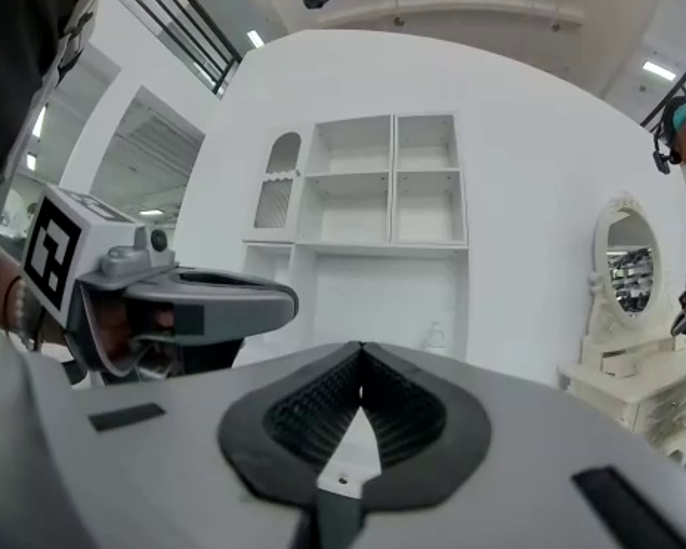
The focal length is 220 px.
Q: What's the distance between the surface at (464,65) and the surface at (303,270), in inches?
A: Around 67.4 in, point to point.
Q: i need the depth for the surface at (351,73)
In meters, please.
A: It's about 1.248 m away.
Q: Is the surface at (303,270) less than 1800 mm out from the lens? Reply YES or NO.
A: YES
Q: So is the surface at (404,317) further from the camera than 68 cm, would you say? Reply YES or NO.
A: YES
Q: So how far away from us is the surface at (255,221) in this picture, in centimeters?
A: The surface at (255,221) sits about 100.8 cm away.
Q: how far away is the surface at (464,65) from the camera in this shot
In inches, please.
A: I'd say 38.8 in.
